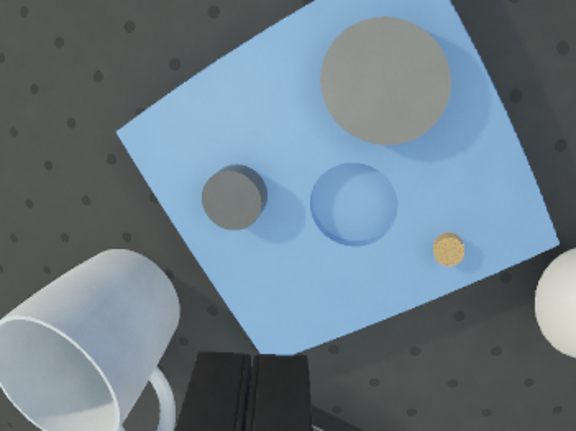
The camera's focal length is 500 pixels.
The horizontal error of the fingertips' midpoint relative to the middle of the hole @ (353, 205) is 1.4 centimeters.
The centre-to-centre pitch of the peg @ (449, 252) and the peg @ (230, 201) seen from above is 10.4 centimeters.
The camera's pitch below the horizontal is 66°.
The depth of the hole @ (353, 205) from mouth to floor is 0.7 centimeters.
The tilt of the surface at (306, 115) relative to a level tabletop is 0°.
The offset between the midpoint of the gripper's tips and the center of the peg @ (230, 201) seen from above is 4.8 centimeters.
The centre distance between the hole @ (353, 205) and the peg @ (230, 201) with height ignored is 5.6 centimeters.
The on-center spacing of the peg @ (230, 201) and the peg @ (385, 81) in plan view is 8.8 centimeters.
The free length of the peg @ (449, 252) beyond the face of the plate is 0.6 centimeters.
